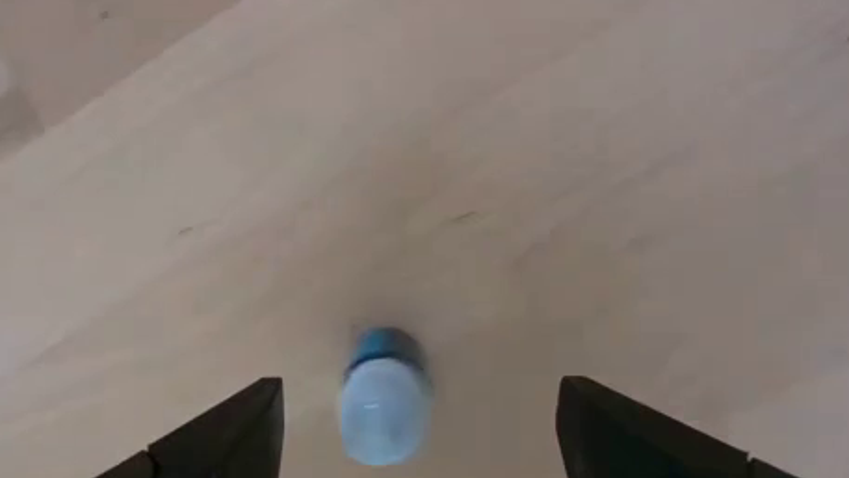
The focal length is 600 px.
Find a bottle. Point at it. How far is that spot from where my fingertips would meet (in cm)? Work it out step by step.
Where the fingertips would meet: pixel (402, 405), depth ≈ 11.0 cm
Bottle: pixel (385, 402), depth ≈ 12.4 cm
Forward = object depth - fingertip depth = 12.4 - 11.0 = 1.4 cm
Right of the fingertips ≈ -0.2 cm
Down from the fingertips ≈ 0.2 cm
Straight-line distance = √(forward² + right² + down²) = √(1.4² + (-0.2)² + 0.2²) = 1.4 cm
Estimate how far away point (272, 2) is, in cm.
13.4
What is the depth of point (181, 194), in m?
0.144
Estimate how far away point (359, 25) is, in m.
0.133
